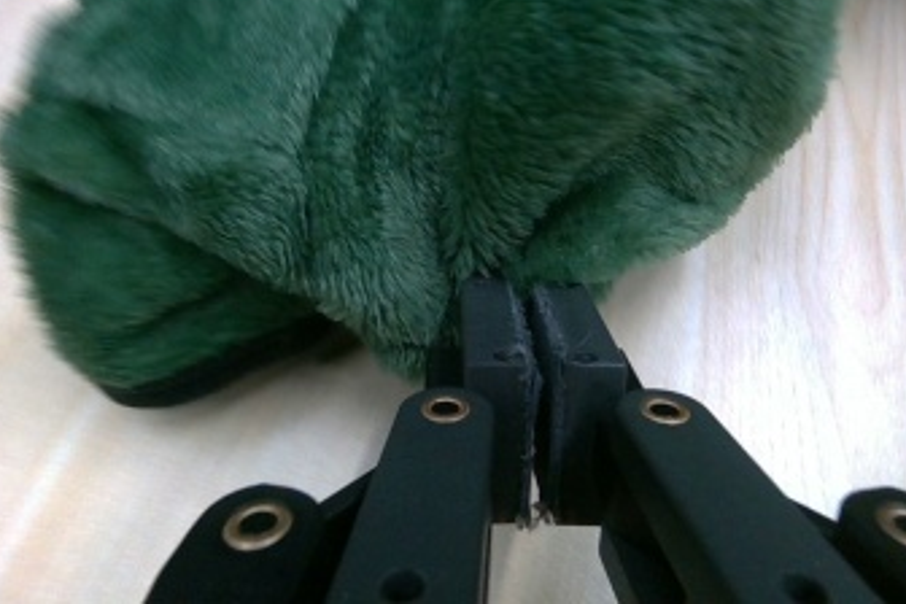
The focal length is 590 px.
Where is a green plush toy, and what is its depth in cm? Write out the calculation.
Location: (314, 136)
Edges: (9, 180), (759, 180)
Apparent size = 759 − 9 = 750 px
Physical size ≈ 12.8 cm
Depth = focal length × physical size ÷ apparent size = 590 × 12.8 ÷ 750 = 10.1 cm
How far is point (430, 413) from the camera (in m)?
0.070
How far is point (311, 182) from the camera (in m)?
0.101
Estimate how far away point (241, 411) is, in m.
0.123
